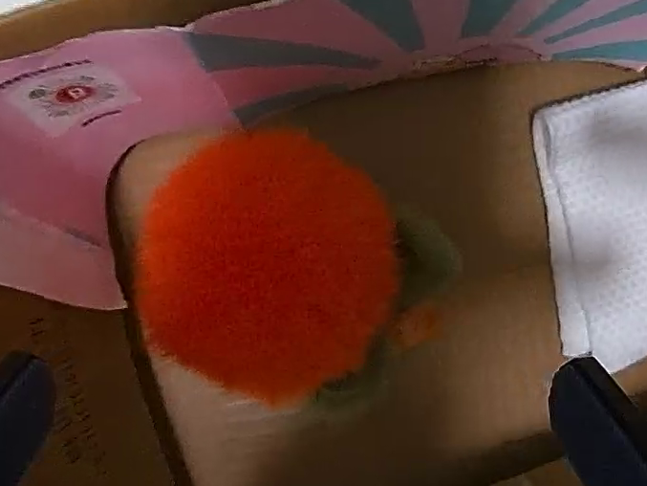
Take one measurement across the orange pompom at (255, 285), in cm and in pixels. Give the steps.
True size ≈ 6.8 cm
Edge pixels: (206, 377), (329, 150)
Size in the image = √((329 − 206)² + (377 − 150)²) = 258 px
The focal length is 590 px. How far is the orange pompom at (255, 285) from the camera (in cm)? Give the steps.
Depth = focal length × true size ÷ size in the image = 590 × 6.8 ÷ 258 = 15.6 cm
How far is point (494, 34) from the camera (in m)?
0.160
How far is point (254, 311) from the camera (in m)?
0.146
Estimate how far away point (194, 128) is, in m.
0.196
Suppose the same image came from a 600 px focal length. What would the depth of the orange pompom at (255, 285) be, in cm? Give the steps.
Depth = focal length × true size ÷ size in the image = 600 × 6.8 ÷ 258 = 15.8 cm
